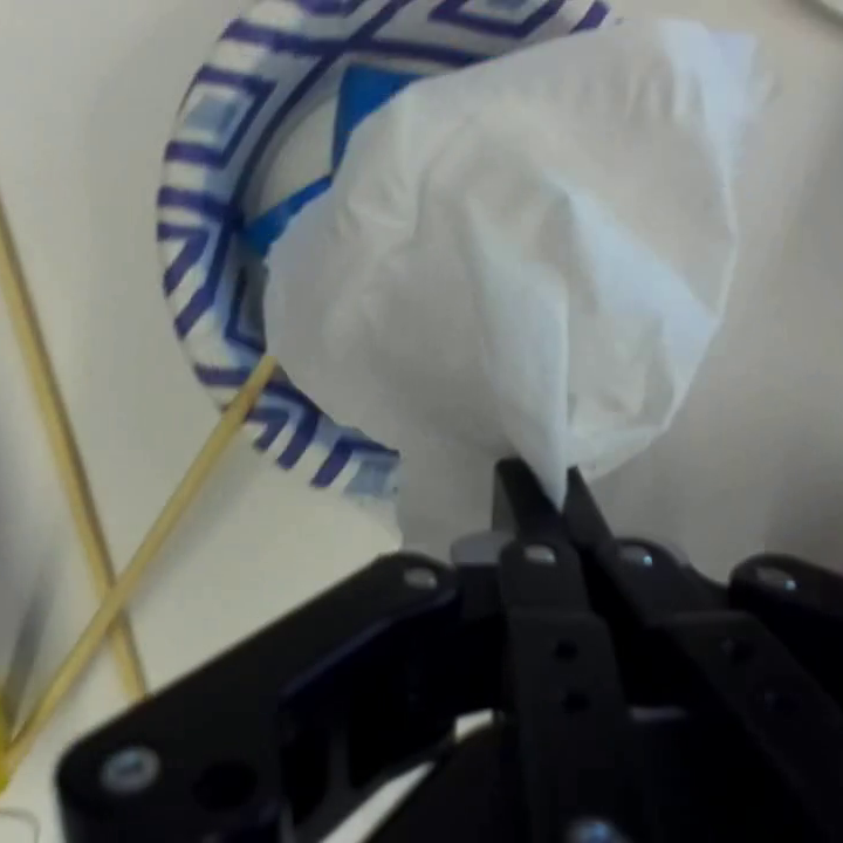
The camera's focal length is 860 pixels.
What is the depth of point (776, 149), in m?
0.290
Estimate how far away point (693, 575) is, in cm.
12.4
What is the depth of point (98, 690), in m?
0.270
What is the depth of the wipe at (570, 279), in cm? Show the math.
True size ≈ 7.6 cm
Endpoints: (430, 79), (669, 420)
Size in the image = √((669 - 430)² + (420 - 79)²) = 416 px
Distance from the camera = focal length · true size / size in the image = 860 · 7.6 / 416 = 15.7 cm
